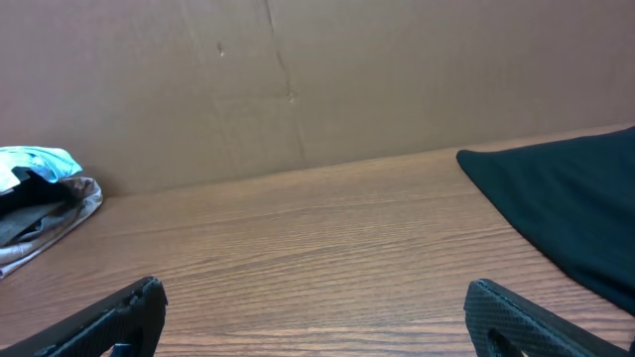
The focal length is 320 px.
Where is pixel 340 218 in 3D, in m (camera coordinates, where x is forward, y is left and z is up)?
(0.470, -0.038, -0.060)

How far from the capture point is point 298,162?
0.66 meters

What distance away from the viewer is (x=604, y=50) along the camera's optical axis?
53.7cm

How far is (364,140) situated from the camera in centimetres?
63.3

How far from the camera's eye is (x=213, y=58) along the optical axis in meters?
0.58

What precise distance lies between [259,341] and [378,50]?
483 mm

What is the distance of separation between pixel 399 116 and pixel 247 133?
296mm

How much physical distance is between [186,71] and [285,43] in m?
0.19

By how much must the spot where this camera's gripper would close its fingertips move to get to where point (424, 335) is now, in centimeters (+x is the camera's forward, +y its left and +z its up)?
(18.4, -9.6, -10.3)

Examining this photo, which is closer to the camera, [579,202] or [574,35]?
[579,202]

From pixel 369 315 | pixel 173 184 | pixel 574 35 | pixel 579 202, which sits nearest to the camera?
pixel 369 315

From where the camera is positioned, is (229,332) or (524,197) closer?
(229,332)

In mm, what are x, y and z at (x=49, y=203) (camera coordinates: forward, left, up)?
(569, 474, -48)

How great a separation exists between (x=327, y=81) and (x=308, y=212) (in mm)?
247

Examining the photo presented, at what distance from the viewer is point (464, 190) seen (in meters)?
0.47

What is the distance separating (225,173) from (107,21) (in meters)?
0.34

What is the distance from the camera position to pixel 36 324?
0.39 metres

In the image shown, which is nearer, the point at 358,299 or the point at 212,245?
the point at 358,299

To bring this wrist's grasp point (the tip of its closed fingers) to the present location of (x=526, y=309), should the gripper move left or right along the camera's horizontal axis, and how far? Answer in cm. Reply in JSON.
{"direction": "right", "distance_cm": 4.7}

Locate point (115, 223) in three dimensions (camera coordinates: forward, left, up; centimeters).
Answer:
(60.2, 37.5, -8.8)

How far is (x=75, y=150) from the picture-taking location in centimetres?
67.7

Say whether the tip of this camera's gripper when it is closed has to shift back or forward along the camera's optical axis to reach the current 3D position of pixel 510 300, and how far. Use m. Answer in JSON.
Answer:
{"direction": "back", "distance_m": 0.019}

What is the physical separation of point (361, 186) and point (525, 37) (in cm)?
37.3

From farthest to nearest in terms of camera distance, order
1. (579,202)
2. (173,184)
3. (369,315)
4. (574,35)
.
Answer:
(173,184)
(574,35)
(579,202)
(369,315)

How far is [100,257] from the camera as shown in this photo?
0.50 metres

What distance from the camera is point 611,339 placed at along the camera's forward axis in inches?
9.63

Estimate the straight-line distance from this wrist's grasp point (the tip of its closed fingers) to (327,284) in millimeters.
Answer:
274
